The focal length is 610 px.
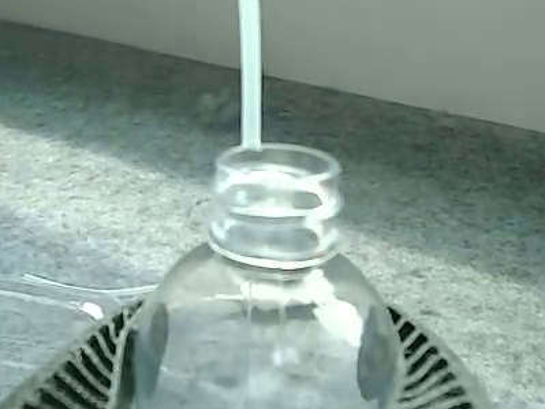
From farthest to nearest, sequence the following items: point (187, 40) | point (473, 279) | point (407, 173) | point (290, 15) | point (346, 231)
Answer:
point (187, 40)
point (290, 15)
point (407, 173)
point (346, 231)
point (473, 279)

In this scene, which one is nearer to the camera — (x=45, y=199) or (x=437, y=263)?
(x=437, y=263)

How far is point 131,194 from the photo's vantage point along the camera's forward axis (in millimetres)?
372

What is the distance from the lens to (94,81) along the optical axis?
0.504 m

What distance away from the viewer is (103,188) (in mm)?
377

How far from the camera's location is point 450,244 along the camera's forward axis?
0.342 metres

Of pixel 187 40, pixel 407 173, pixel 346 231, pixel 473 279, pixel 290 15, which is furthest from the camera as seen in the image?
pixel 187 40

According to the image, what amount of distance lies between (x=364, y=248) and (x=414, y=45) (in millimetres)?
189

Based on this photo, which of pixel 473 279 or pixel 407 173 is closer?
pixel 473 279

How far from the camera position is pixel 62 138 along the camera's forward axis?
42.5 cm

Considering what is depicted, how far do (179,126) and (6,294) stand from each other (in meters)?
0.188

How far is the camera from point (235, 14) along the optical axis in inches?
19.80

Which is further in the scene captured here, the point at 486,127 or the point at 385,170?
the point at 486,127

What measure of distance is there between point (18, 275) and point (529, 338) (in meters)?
0.248

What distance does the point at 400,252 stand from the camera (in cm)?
33.5

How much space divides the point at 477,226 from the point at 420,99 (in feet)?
0.493

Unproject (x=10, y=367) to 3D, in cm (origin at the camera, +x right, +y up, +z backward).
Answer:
(-11.4, -7.0, -26.2)

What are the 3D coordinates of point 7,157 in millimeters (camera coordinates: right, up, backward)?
(-177, 31, -402)

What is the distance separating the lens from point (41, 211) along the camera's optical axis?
1.163ft

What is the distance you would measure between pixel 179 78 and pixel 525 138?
26.9 centimetres

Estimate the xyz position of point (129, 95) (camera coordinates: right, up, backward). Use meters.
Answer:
(-0.115, 0.088, -0.485)

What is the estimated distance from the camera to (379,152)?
16.49 inches
